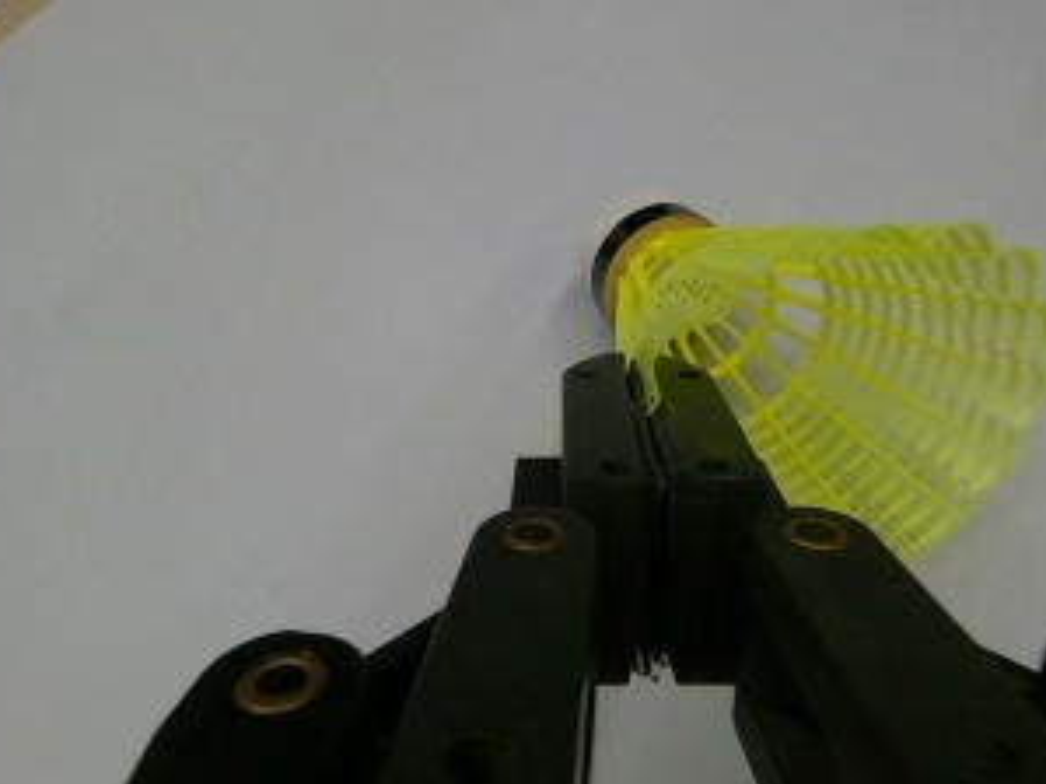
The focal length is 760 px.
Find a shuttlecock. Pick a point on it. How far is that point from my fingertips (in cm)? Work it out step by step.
Where the fingertips would meet: at (649, 463), depth: about 11.2 cm
Shuttlecock: at (855, 358), depth: about 13.1 cm
Ahead = object depth - fingertip depth = 13.1 - 11.2 = 1.9 cm
Right of the fingertips: about 3.7 cm
Down from the fingertips: about -1.7 cm
Distance = sqrt(ahead^2 + right^2 + down^2) = sqrt(1.9^2 + 3.7^2 + (-1.7)^2) = 4.5 cm
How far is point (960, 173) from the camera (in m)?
0.165
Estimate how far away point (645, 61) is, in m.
0.204
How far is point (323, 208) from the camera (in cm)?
19.0
